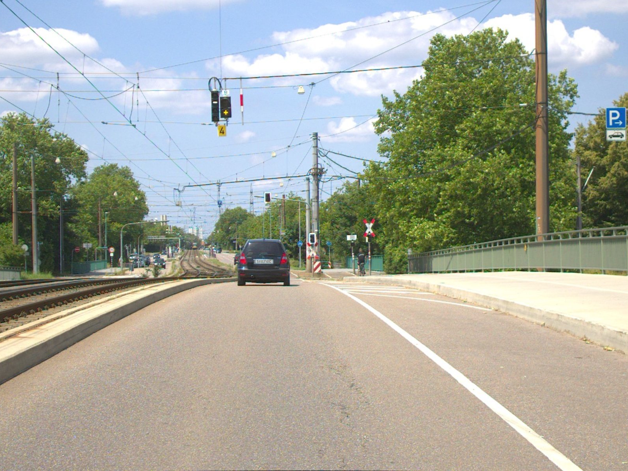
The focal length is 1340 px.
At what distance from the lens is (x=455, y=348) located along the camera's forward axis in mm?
16498

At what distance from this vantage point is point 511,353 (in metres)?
15.9

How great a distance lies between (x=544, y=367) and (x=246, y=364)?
10.4ft

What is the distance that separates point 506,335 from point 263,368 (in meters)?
5.59

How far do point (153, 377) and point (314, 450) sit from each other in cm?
447

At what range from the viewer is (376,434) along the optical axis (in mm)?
9610

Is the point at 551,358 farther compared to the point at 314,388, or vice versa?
the point at 551,358

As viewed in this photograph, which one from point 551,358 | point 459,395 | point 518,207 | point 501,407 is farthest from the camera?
point 518,207

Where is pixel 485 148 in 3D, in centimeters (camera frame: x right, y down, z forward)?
(979, -496, 7705)

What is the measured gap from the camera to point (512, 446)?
907 centimetres

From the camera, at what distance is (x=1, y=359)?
1276 cm

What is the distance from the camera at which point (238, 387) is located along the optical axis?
12.3m

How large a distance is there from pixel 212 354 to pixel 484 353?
319 centimetres

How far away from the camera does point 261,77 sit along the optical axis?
4706 cm

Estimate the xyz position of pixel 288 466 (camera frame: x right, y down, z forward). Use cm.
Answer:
(-16, 141, 831)

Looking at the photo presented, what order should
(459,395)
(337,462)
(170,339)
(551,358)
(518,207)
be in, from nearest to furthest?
(337,462) < (459,395) < (551,358) < (170,339) < (518,207)

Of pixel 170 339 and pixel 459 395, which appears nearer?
pixel 459 395

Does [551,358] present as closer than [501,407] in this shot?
No

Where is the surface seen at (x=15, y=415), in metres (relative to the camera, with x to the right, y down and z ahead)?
(-2.30, 1.38, 10.32)

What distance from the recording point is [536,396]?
1174 centimetres

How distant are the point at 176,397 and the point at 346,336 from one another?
6.67 metres

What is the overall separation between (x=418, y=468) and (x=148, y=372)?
19.2 feet

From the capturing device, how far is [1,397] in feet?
37.7
